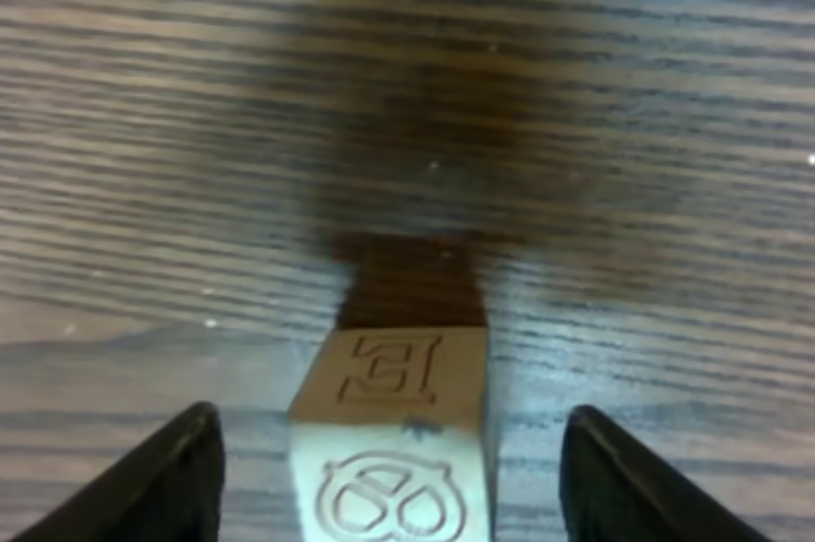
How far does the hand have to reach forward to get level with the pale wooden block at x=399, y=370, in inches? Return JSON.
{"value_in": 0.4}
